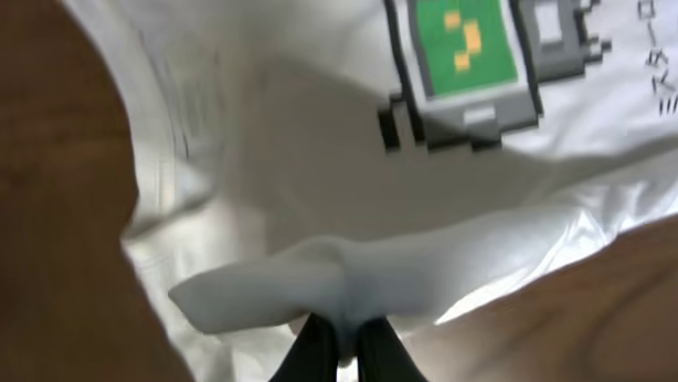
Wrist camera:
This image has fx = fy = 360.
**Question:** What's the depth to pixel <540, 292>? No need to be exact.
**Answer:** Its depth is about 22 cm.

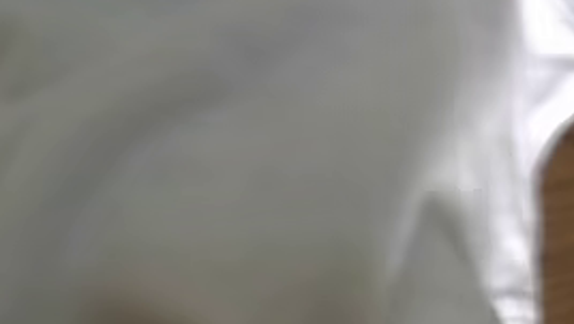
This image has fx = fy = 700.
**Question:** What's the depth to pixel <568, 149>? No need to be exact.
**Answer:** Its depth is about 20 cm.

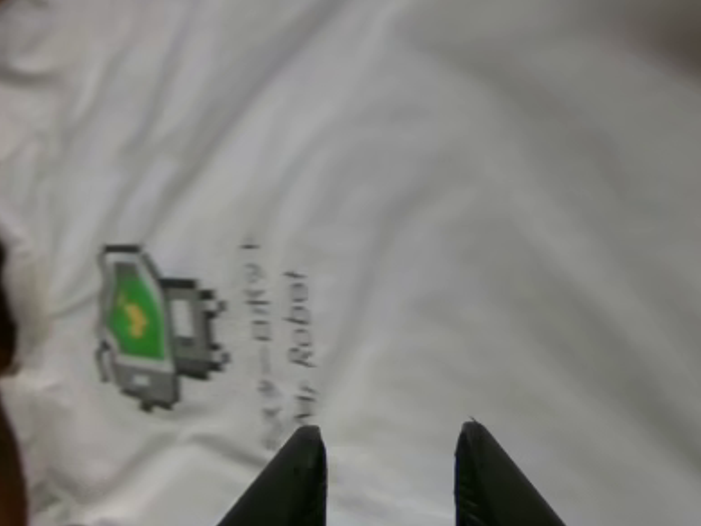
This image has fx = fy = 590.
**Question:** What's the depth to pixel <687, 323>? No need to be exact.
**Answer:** Its depth is about 18 cm.

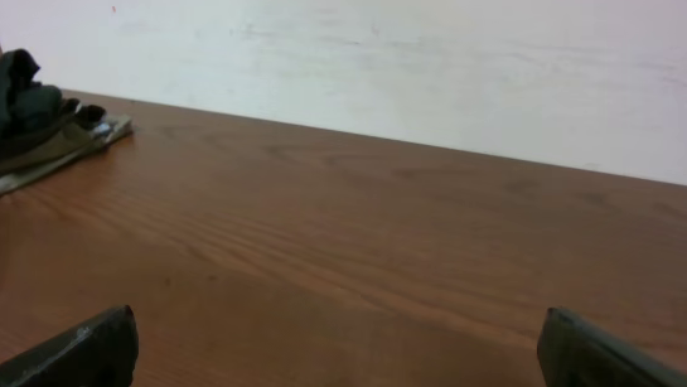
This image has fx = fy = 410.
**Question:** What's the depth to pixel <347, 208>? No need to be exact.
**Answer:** Its depth is about 46 cm.

